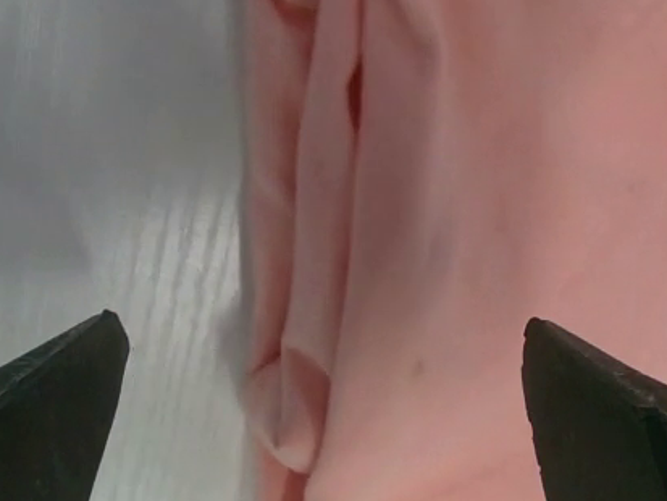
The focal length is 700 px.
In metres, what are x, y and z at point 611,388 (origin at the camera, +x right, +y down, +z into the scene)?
(0.042, 0.021, 0.105)

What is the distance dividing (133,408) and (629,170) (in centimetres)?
15.3

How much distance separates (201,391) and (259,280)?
0.119 ft

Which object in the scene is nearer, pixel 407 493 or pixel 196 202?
pixel 196 202

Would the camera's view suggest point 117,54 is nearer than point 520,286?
Yes

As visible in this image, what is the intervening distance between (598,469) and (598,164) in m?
0.107

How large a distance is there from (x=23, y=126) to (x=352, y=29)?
0.243 feet

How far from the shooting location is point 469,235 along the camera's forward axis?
0.183 m

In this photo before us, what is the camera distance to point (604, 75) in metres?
0.181

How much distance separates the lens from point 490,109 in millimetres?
171

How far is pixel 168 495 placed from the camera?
20.4 centimetres

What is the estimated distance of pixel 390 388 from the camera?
0.632 feet

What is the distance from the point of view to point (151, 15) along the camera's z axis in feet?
0.489

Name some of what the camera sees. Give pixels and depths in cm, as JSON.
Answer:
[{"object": "folded salmon-pink t-shirt", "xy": [598, 181], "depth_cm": 19.5}]

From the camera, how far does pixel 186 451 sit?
20.0 cm

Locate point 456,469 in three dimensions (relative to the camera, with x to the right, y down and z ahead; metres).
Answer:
(0.039, 0.069, 0.220)

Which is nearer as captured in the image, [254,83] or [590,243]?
[254,83]

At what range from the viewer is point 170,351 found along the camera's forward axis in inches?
7.28
